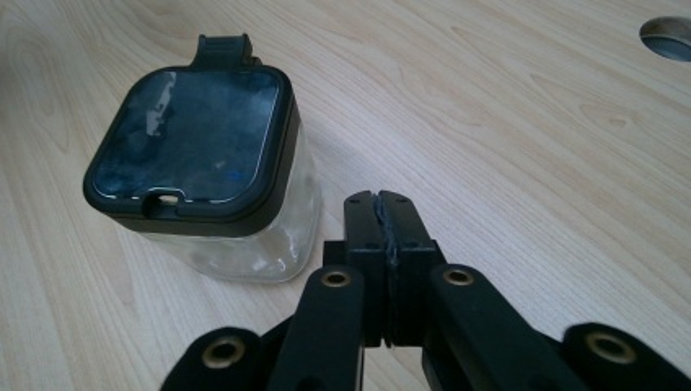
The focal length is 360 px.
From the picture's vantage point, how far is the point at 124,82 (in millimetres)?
293

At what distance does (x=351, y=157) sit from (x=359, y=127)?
25 mm

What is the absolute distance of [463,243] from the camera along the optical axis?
0.20 m

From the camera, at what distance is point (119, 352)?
0.18 metres

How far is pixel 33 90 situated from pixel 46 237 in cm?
15.6

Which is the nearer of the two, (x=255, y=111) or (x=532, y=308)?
(x=255, y=111)

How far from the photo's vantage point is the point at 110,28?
13.11 inches

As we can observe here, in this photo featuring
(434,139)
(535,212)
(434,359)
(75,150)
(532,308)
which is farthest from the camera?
(75,150)

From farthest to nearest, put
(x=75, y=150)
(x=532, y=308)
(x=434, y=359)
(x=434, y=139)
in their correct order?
(x=75, y=150) > (x=434, y=139) > (x=532, y=308) > (x=434, y=359)

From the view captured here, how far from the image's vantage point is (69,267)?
8.38 inches

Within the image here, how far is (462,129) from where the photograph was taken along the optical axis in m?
0.23

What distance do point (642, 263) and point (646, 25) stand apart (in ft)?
0.65

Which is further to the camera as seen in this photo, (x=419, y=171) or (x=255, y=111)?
(x=419, y=171)

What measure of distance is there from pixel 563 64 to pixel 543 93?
3.4 cm

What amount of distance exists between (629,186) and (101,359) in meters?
0.31

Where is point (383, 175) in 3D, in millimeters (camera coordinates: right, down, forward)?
(24, -13, 223)

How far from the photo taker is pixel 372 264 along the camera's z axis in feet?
0.26

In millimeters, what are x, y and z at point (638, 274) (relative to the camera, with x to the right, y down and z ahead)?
(149, 40, 179)

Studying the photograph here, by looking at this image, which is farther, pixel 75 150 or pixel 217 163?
pixel 75 150

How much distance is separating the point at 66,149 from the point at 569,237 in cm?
34.2

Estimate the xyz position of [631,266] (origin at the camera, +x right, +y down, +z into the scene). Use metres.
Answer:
(0.148, 0.037, 0.181)

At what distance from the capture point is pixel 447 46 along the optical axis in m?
0.28

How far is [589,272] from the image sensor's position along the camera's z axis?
0.18 meters
